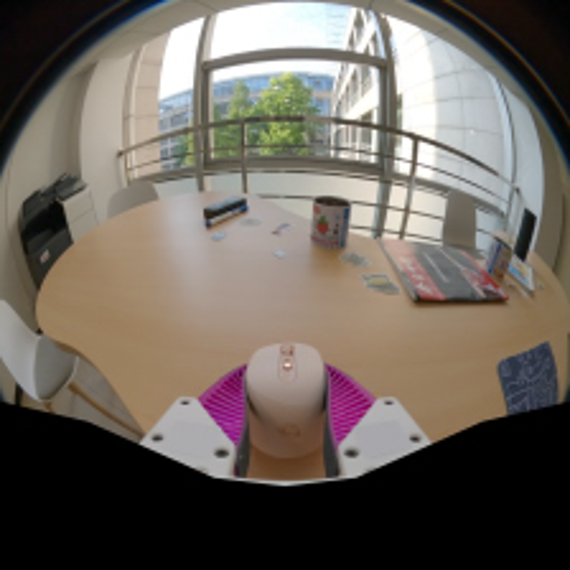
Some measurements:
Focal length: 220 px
pixel column 184, row 153 depth value:
63 in.
nearer to lens (pixel column 204, row 283 / pixel column 159, row 151):
Pixel column 204, row 283.
pixel column 283, row 222 range from camera:
21 in.
farther from lens, pixel column 281, row 461 or pixel column 153, row 293:
Pixel column 153, row 293.
pixel column 298, row 311 camera depth:
11 in.
